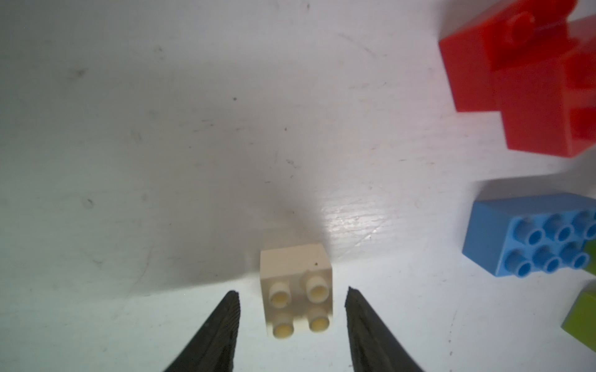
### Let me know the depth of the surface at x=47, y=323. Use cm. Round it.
10 centimetres

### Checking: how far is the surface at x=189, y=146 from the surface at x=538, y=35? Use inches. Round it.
5 inches

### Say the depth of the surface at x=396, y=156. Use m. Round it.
0.10 metres

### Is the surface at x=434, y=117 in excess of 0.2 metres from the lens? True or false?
false

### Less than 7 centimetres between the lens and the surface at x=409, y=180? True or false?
false

